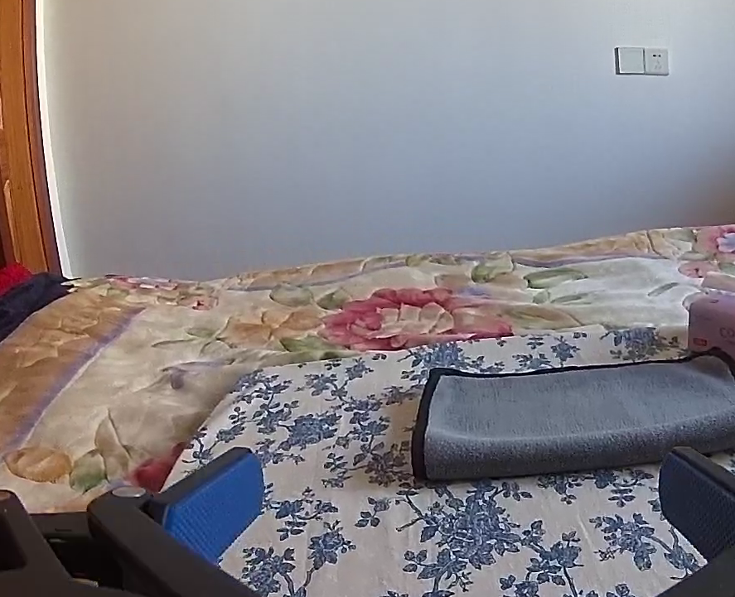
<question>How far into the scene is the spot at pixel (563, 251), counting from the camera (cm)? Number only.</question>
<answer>106.0</answer>
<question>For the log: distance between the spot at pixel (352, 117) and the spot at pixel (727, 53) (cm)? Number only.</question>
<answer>117.9</answer>
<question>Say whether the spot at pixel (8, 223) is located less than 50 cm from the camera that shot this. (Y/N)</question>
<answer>N</answer>
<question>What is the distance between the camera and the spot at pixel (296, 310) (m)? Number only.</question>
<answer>0.941</answer>
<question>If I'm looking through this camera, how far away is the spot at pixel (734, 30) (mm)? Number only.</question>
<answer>1542</answer>
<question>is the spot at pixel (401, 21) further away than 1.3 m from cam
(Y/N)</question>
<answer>Y</answer>
